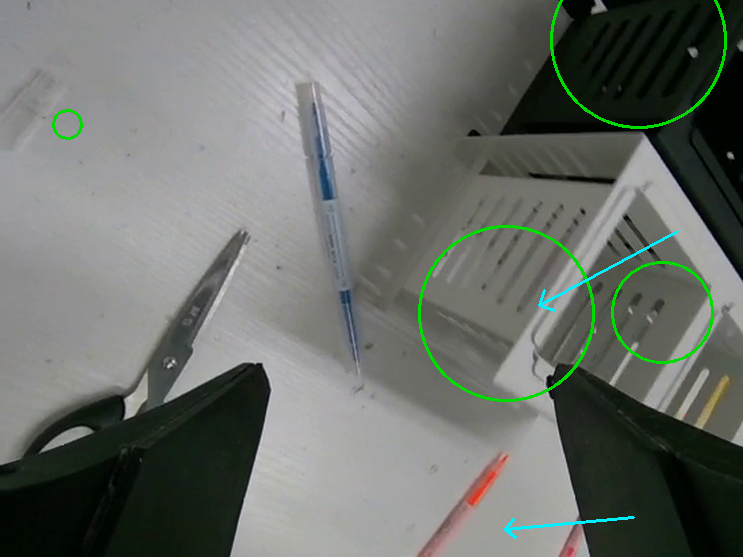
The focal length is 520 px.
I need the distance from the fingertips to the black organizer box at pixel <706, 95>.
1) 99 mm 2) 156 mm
2)
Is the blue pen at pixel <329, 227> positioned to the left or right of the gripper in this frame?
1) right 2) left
2)
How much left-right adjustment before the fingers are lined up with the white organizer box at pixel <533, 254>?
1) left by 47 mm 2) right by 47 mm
2)
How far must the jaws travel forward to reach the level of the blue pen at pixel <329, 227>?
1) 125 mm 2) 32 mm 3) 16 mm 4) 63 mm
1)
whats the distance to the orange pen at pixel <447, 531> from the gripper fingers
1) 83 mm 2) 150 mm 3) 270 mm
3)
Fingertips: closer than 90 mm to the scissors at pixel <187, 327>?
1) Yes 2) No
2)
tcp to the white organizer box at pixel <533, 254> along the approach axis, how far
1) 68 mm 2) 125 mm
1)
